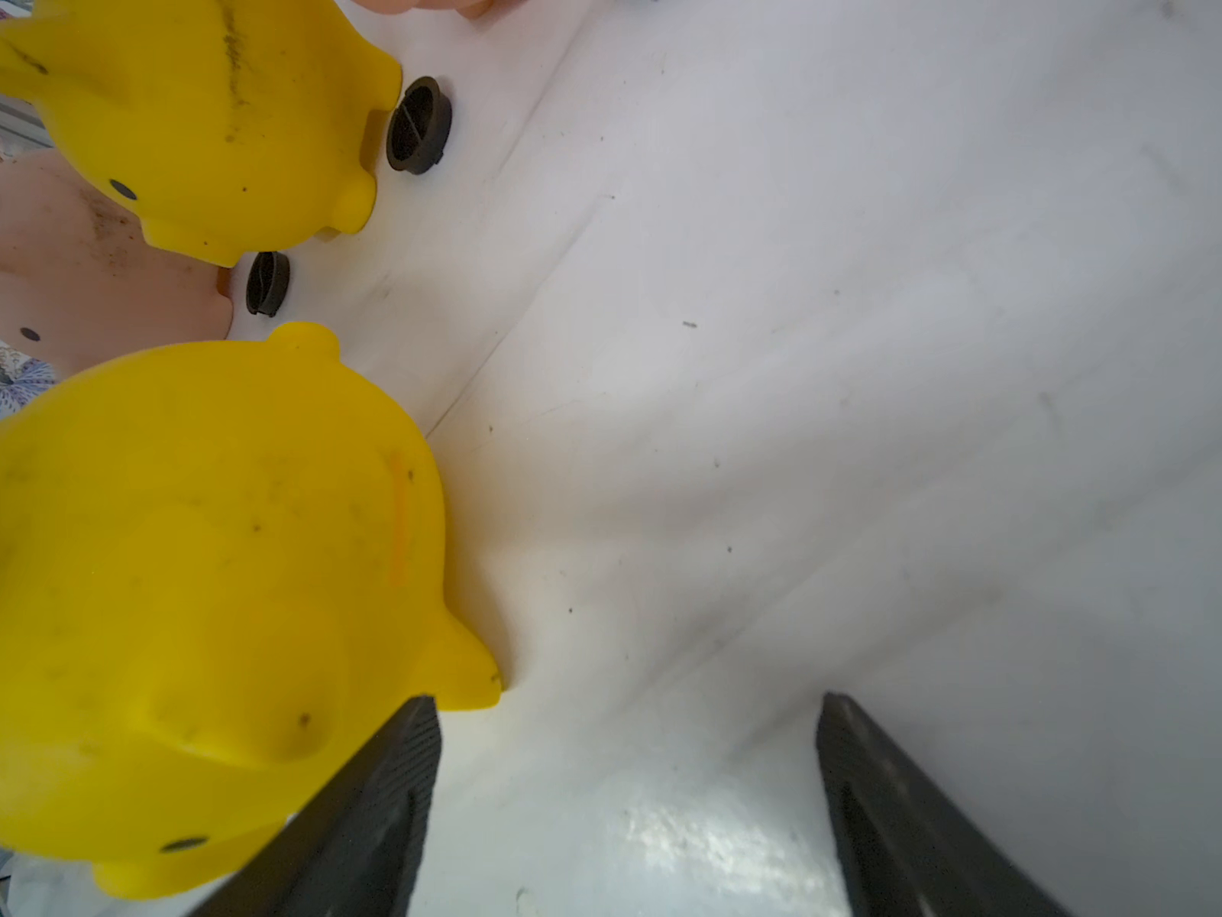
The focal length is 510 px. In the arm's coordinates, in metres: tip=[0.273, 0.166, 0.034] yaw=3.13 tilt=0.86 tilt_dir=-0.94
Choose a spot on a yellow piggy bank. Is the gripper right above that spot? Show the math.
Yellow piggy bank: pixel (191, 619)
Where the gripper would land: (692, 699)
Gap right in the image ≈ -0.067 m
Gap up in the image ≈ 0.018 m
Image right, in the arm's axes = (cos(yaw), sin(yaw)) = (cos(3.13), sin(3.13)) = (-1.000, 0.012)
Image up, in the arm's axes = (-sin(yaw), cos(yaw)) = (-0.012, -1.000)
Move = gap right × image right + gap up × image up = -0.067 × (-1.000, 0.012) + 0.018 × (-0.012, -1.000) = (0.067, -0.019) m
Goal = tip + move = (0.273, 0.166) + (0.067, -0.019) = (0.340, 0.147) m
Distance to move = √(0.067² + (-0.019)²) = 0.070 m
Lined up (within 0.02 m)? 0.070 ≥ 0.02, so no
